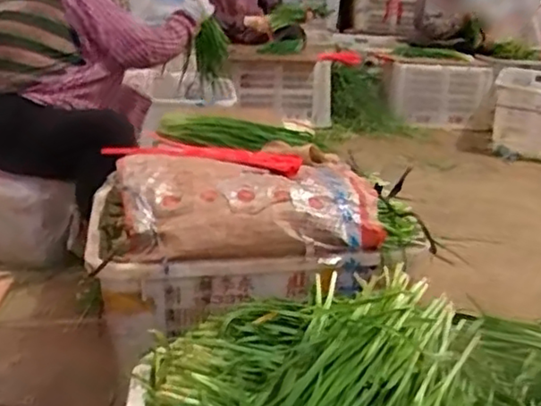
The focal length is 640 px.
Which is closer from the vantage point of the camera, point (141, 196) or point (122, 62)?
point (141, 196)

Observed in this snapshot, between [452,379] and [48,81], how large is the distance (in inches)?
61.73

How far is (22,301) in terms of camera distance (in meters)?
1.76

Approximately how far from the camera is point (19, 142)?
6.660ft

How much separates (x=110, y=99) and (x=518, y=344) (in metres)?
1.54

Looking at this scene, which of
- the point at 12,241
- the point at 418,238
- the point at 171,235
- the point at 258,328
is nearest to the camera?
the point at 258,328

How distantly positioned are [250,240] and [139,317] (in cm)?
26.0

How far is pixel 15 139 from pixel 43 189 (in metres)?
0.21

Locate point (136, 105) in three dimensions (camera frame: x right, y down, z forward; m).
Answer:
(-0.460, -0.336, 2.294)

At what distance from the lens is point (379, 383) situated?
0.71m

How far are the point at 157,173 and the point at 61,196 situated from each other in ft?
2.51

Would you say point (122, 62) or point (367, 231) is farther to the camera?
point (122, 62)

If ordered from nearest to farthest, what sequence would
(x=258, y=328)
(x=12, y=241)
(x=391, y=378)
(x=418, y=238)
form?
(x=391, y=378) → (x=258, y=328) → (x=418, y=238) → (x=12, y=241)

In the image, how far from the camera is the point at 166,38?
2135 mm

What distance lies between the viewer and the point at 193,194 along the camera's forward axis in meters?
1.22

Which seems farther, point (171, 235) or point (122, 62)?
point (122, 62)

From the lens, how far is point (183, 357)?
2.698ft

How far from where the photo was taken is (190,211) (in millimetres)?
1186

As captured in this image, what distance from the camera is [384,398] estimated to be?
2.333ft

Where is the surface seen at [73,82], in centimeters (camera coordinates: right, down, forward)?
(-57.5, -35.2, 197.2)

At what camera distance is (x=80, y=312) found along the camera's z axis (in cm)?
171.9

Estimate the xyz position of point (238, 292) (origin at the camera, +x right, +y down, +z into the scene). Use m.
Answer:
(-0.061, 0.173, 1.232)

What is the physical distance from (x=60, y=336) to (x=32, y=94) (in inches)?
28.90
